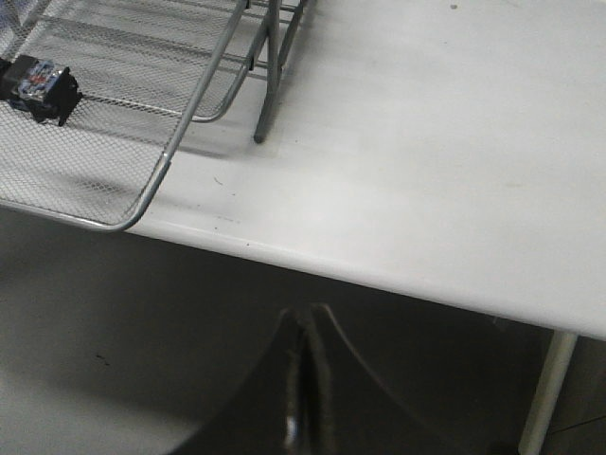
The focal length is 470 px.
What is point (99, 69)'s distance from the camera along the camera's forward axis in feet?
1.61

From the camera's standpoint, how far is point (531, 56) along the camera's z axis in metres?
0.54

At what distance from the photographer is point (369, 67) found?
0.52 m

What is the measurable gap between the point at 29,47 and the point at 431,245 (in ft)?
1.52

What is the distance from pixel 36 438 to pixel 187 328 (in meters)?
0.38

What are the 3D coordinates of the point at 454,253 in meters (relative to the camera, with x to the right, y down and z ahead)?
(0.131, 0.031, 0.397)

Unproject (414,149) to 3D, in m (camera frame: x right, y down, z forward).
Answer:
(0.112, -0.066, 0.456)

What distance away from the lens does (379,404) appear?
72 millimetres

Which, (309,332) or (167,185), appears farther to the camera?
(167,185)

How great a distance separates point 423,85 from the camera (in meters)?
0.51

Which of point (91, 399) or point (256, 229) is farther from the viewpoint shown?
point (91, 399)

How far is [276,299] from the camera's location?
1.03 metres

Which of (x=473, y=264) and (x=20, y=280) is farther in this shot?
(x=20, y=280)

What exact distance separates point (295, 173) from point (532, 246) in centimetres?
21.6

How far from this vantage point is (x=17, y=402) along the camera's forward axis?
3.417 ft

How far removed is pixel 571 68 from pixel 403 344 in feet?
2.19

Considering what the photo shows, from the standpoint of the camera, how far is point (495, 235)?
16.06 inches

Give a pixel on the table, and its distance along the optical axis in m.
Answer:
[426, 172], 0.443 m
